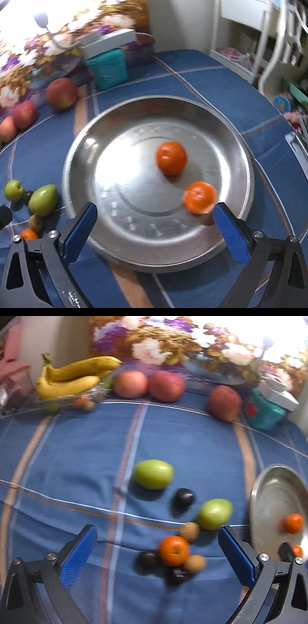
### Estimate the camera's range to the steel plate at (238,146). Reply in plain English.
The depth is 6.5 in.

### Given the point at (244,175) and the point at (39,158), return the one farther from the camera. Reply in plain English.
Farther: the point at (39,158)

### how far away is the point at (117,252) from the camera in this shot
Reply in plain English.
Close to 4.5 in.

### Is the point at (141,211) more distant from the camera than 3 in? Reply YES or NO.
YES

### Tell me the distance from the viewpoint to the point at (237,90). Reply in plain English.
About 10.9 in from the camera.

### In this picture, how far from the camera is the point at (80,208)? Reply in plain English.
Looks like 5.6 in.

